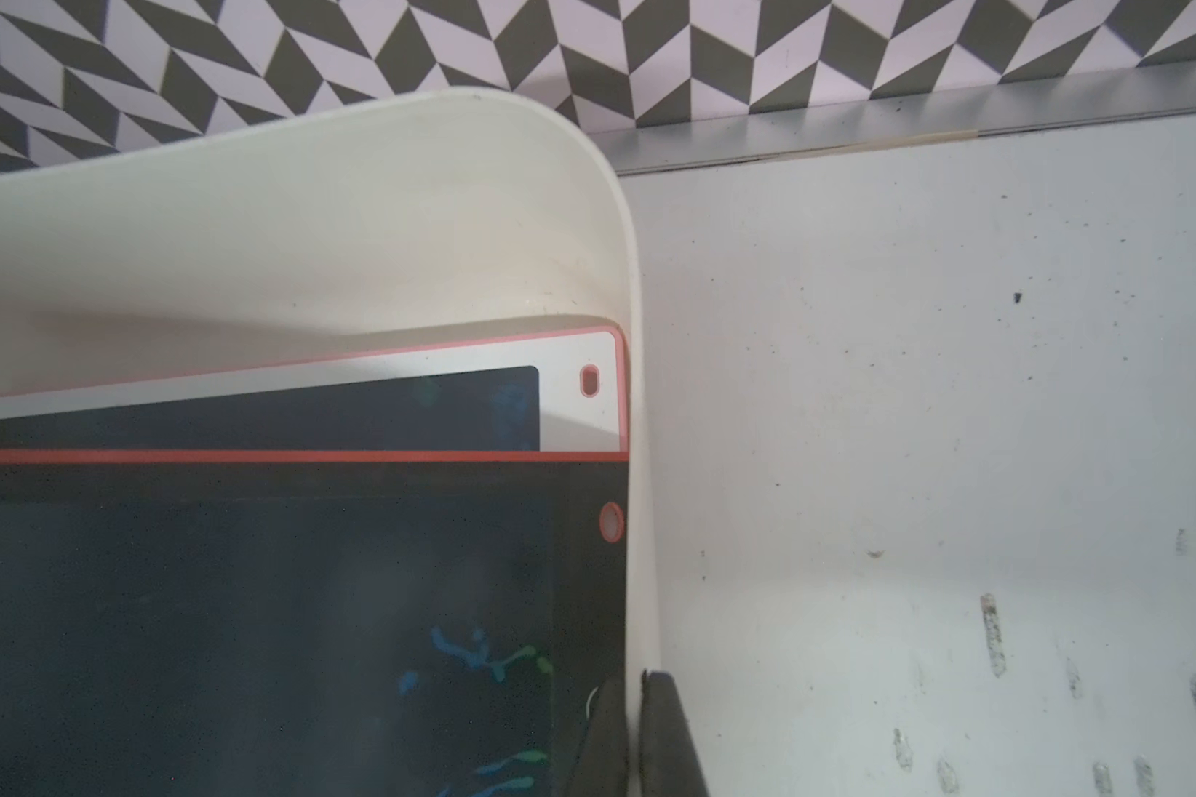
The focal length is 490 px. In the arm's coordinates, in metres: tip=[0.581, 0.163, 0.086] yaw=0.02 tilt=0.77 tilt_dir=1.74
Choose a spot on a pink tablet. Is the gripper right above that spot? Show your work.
Pink tablet: at (250, 387)
Going straight down, the gripper lands at: (627, 653)
Error right in the picture ≈ -0.124 m
Error up in the picture ≈ 0.080 m
Picture right, in the arm's axes = (cos(yaw), sin(yaw)) = (cos(0.02), sin(0.02)) = (1.000, 0.020)
Picture up, in the arm's axes = (-sin(yaw), cos(yaw)) = (-0.020, 1.000)
Move = error right × picture right + error up × picture up = -0.124 × (1.000, 0.020) + 0.080 × (-0.020, 1.000) = (-0.126, 0.078) m
New position = tip + move = (0.581, 0.163) + (-0.126, 0.078) = (0.455, 0.241) m
Distance to move = √((-0.126)² + 0.078²) = 0.148 m
Lined up (within 0.02 m)? 0.148 ≥ 0.02, so no
